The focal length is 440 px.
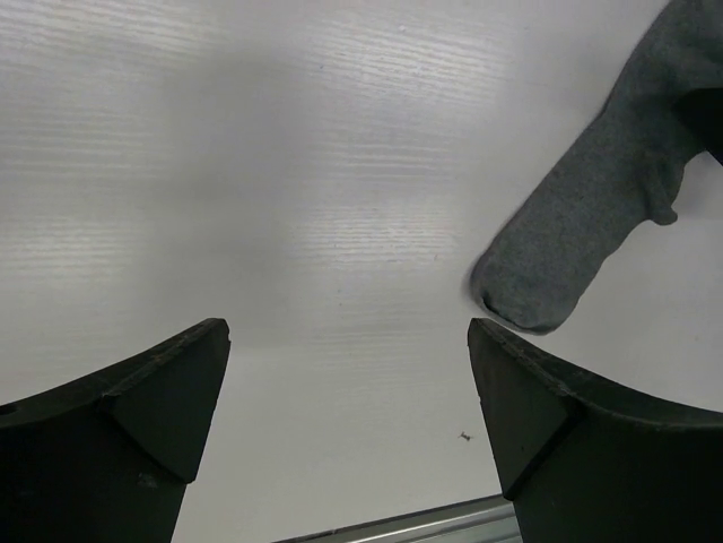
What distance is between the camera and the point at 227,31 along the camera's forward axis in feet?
0.587

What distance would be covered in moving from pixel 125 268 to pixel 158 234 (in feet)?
0.073

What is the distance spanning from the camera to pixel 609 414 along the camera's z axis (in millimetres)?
68

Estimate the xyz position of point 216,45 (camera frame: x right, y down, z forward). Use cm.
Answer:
(-6.1, -9.5, 18.0)

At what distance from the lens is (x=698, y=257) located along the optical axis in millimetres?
330

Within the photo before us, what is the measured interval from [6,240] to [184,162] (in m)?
0.080

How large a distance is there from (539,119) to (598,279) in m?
0.128

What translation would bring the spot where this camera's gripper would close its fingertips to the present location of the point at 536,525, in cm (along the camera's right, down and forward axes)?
(4.3, 3.7, -5.5)

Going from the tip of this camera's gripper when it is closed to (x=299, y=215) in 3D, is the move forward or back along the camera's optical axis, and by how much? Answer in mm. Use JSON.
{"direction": "forward", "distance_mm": 71}

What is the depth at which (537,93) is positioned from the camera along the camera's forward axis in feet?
0.767

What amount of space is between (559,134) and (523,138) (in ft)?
0.079

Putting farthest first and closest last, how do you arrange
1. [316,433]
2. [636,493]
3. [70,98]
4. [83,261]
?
[316,433] > [83,261] > [70,98] > [636,493]

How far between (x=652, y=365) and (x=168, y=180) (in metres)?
0.389

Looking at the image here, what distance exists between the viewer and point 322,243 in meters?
0.231

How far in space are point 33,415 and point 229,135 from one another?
0.152m

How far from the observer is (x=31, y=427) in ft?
0.205

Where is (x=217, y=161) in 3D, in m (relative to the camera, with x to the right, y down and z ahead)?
(-0.066, -0.052, 0.198)

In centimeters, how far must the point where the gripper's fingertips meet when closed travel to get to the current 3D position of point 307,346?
10.9

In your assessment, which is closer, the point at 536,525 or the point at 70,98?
the point at 536,525

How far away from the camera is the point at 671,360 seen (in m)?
0.373

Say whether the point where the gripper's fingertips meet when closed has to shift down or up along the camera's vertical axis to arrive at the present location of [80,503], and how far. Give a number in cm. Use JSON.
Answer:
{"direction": "down", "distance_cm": 2.1}

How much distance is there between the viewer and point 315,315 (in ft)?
0.807

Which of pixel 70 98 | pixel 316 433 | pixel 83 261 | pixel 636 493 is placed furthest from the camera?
pixel 316 433

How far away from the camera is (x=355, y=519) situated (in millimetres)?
323

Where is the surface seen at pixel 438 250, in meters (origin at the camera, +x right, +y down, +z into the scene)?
(0.043, -0.016, 0.255)

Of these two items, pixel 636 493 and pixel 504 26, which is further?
pixel 504 26

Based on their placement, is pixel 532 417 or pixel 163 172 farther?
pixel 163 172
